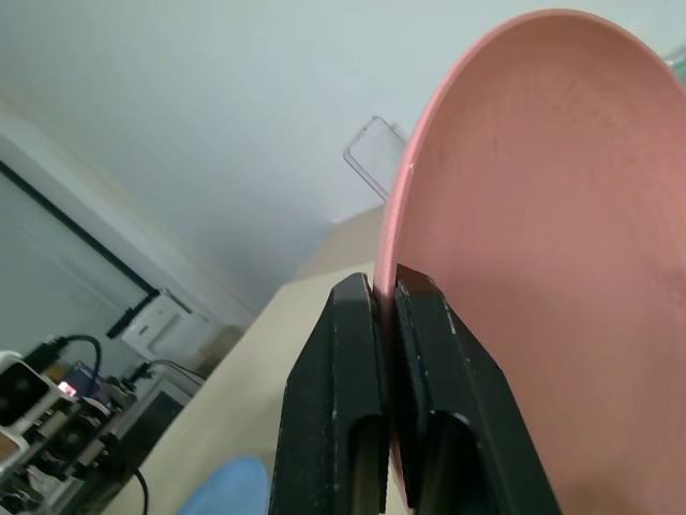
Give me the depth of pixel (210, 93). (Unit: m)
Approximately 0.89 meters.

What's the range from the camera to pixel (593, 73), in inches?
Approximately 6 inches.

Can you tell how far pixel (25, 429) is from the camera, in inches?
Approximately 12 inches.

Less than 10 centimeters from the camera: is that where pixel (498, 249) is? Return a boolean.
False

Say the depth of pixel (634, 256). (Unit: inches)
Approximately 7 inches.

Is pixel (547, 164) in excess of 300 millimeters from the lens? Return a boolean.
False

